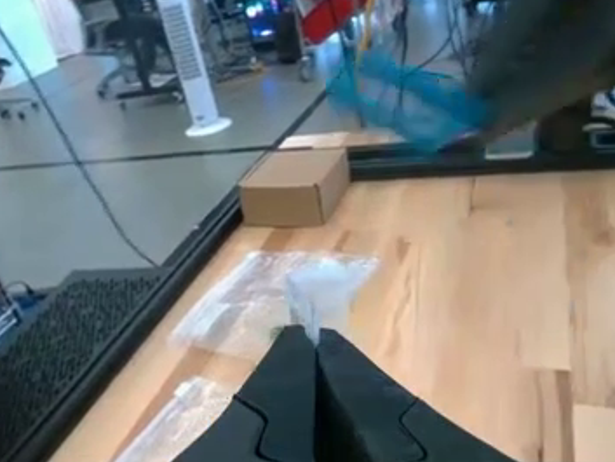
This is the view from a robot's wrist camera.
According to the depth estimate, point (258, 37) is 4171 mm from the camera.
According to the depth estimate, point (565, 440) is 353 mm from the camera.
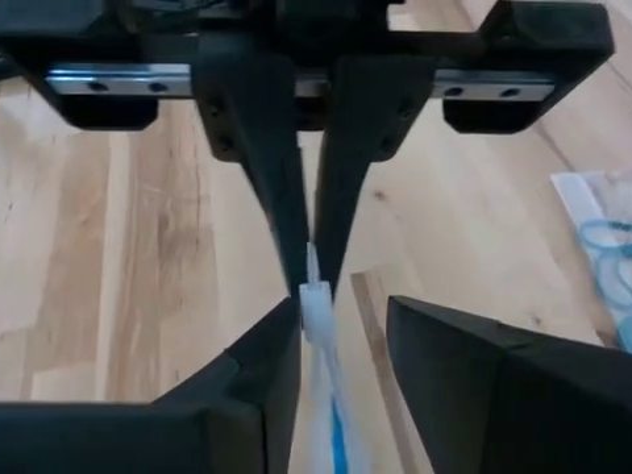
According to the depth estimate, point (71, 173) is 370 mm from the camera.
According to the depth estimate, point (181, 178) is 352 mm from the camera.
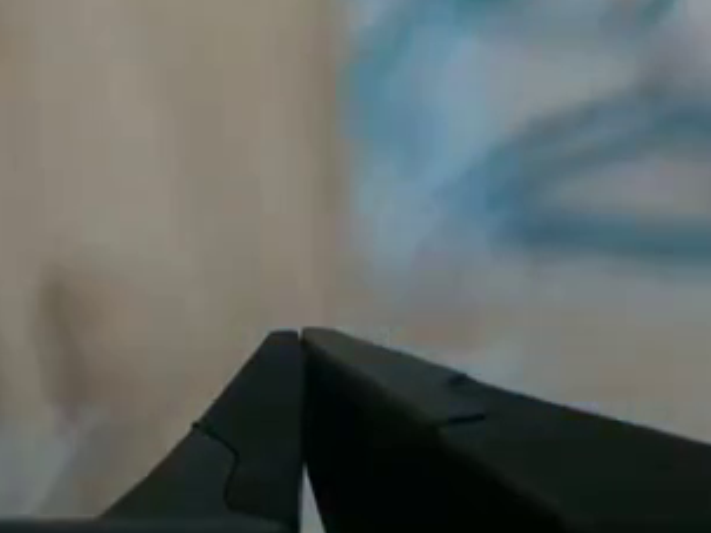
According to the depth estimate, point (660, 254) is 151 mm from the camera.
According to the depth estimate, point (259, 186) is 137 mm from the camera.
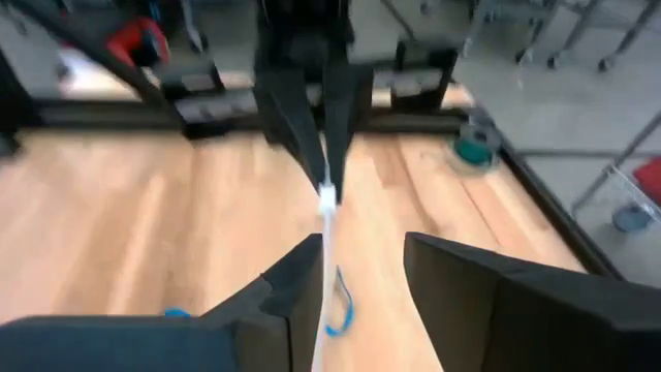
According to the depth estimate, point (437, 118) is 602 mm from the camera.
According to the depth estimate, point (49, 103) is 489 mm from the camera.
